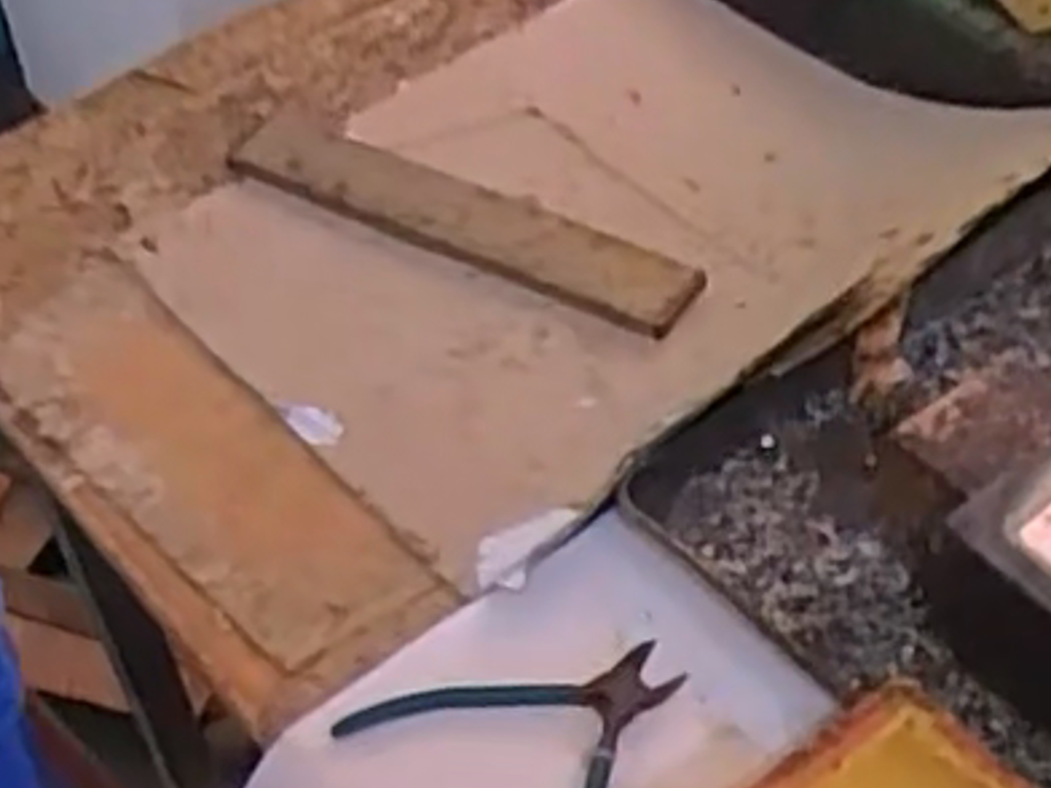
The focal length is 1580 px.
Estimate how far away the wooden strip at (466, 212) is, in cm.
91.9
